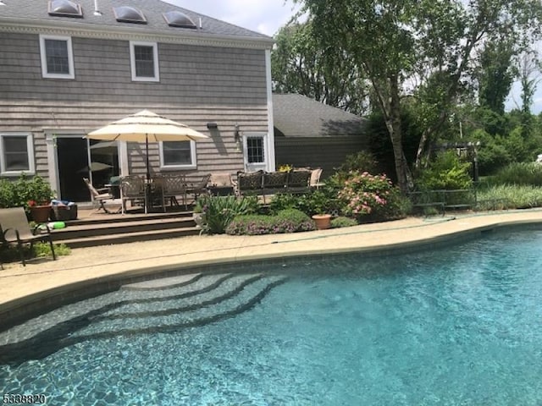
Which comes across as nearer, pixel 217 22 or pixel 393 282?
pixel 393 282

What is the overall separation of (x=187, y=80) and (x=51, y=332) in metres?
9.56

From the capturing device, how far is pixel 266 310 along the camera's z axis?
18.5 feet

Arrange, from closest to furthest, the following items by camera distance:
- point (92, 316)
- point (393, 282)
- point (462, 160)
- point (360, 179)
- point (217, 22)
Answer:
point (92, 316), point (393, 282), point (360, 179), point (217, 22), point (462, 160)

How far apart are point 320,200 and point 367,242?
111 inches

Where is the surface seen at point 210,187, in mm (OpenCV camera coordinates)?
(-1757, -455, 11820)

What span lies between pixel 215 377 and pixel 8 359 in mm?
2237

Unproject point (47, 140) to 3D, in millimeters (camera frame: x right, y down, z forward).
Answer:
(-6262, -1740, 11391)

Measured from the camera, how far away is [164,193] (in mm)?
10523

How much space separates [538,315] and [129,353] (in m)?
4.97

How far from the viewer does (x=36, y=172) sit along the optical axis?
11.3 metres

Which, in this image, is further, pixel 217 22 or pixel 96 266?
pixel 217 22

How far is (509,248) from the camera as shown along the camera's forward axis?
338 inches

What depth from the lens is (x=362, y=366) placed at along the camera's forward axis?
4137 millimetres

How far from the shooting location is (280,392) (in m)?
3.72

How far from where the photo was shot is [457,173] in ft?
41.9

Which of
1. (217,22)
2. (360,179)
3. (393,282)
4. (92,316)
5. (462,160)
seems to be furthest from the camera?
(462,160)

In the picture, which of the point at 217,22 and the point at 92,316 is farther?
the point at 217,22

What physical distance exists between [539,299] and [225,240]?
18.9 ft

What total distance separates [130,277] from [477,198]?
11.2 metres

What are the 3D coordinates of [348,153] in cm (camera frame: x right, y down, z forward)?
(319, -204, 1675)

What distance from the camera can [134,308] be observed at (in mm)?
5543

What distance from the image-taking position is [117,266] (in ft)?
22.1
